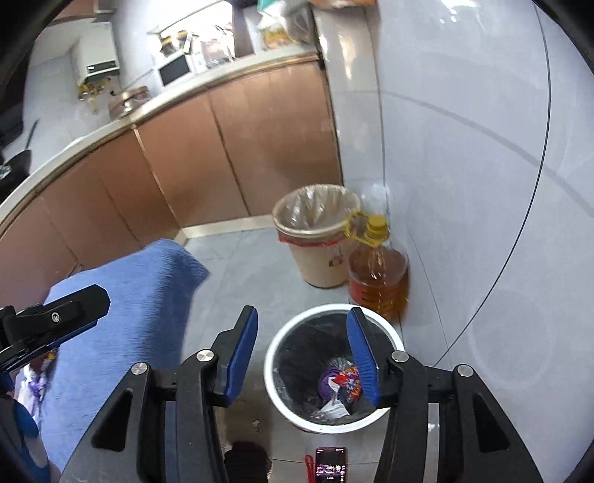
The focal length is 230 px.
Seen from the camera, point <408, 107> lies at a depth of 33.7 cm.
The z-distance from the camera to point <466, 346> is 22.2 cm.
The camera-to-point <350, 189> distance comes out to 74.2 cm.
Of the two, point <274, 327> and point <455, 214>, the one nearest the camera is point <455, 214>.
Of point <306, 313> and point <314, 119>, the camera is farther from point <314, 119>.
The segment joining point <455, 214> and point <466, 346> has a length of 17.5 cm.
